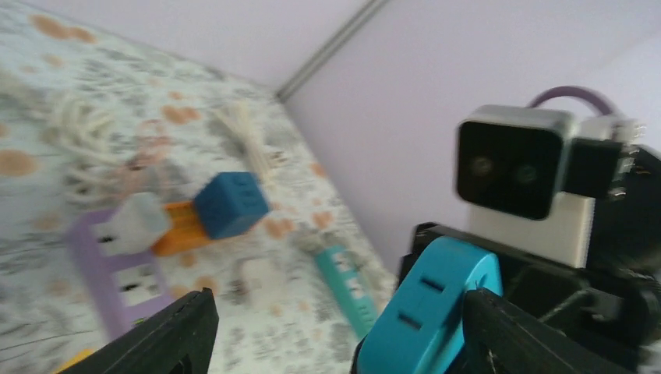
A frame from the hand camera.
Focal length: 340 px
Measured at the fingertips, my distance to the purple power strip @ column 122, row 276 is 27.8 centimetres.
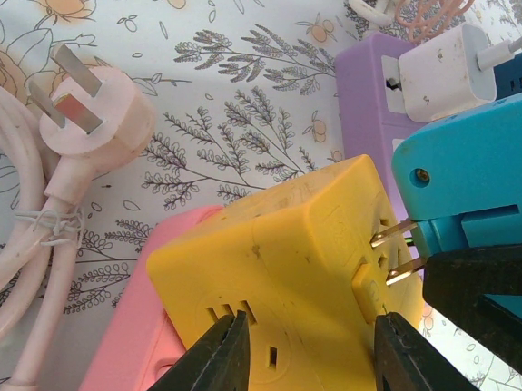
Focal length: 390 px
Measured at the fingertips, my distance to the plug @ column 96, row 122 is 9.8 centimetres.
